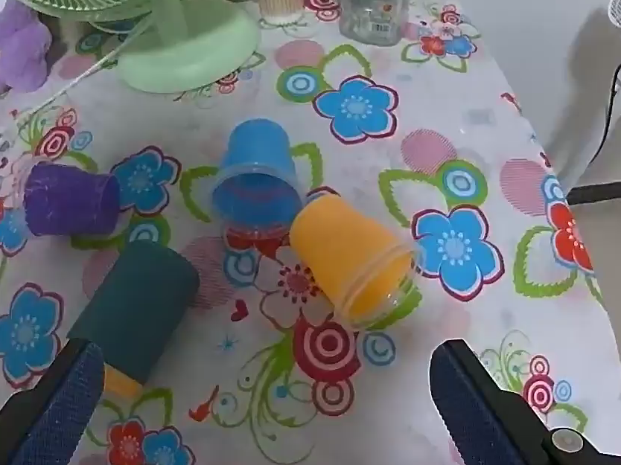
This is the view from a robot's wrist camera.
If the purple plush toy at (7, 39) and the blue cup at (255, 193) swapped places, which one would move leftward in the picture, the blue cup at (255, 193) or the purple plush toy at (7, 39)? Answer: The blue cup.
A point further along the ray from the blue cup at (255, 193) past the purple plush toy at (7, 39) lies on which side of the purple plush toy at (7, 39), left or right? Answer: Left.
Suppose the wrist-camera picture is spun 180 degrees. Of the blue cup at (255, 193) or the purple plush toy at (7, 39), which ends up closer to the image's top? Answer: The blue cup.
